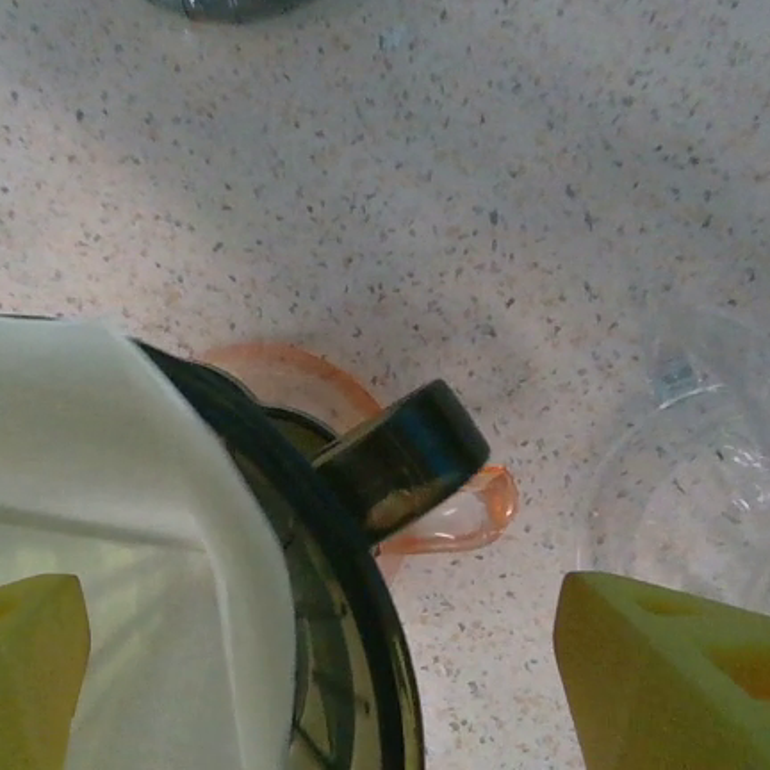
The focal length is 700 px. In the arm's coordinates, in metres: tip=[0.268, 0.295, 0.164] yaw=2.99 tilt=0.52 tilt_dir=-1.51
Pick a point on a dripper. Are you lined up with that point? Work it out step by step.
Dripper: at (335, 621)
Where the gripper would land: (319, 608)
Gap right in the image ≈ 0.003 m
Gap up in the image ≈ 0.000 m
Image right, in the arm's axes = (cos(yaw), sin(yaw)) = (cos(2.99), sin(2.99)) = (-0.989, 0.151)
Image up, in the arm's axes = (-sin(yaw), cos(yaw)) = (-0.151, -0.989)
Move = gap right · image right + gap up · image up = 0.003 · (-0.989, 0.151) + 0.000 · (-0.151, -0.989) = (-0.003, 0.000) m
Goal = tip + move = (0.268, 0.295) + (-0.003, 0.000) = (0.265, 0.295) m
Length of the move = √((-0.003)² + 0.000²) = 0.003 m
Lined up (within 0.02 m)? 0.003 < 0.02, so yes
